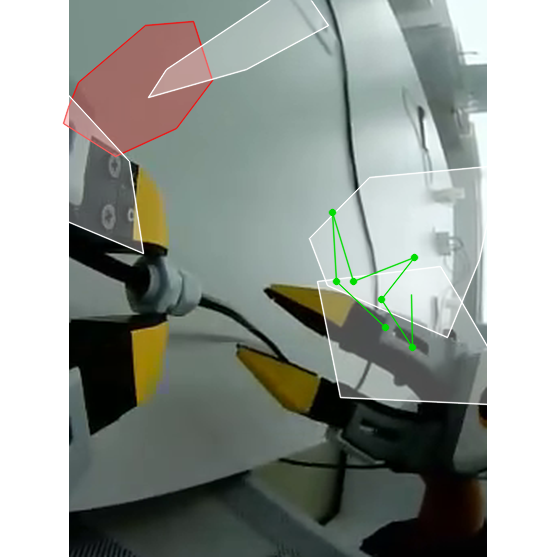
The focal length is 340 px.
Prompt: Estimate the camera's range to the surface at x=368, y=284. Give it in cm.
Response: 58.1 cm, roughly.

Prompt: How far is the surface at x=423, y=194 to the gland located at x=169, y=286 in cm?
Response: Roughly 105.8 cm.

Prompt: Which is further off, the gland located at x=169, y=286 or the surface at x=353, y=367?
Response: The farther one is the surface at x=353, y=367.

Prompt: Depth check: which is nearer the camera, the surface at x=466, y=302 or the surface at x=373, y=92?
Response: It looks like the surface at x=373, y=92 is nearer.

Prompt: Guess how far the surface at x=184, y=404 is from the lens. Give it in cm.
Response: About 24.9 cm.

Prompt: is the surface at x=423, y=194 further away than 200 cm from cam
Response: no

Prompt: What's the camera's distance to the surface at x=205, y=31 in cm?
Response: I'd estimate 24.6 cm.

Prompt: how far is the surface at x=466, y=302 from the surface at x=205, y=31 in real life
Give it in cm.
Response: About 230.4 cm, straight-line.

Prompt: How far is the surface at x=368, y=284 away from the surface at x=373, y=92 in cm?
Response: About 40.3 cm.

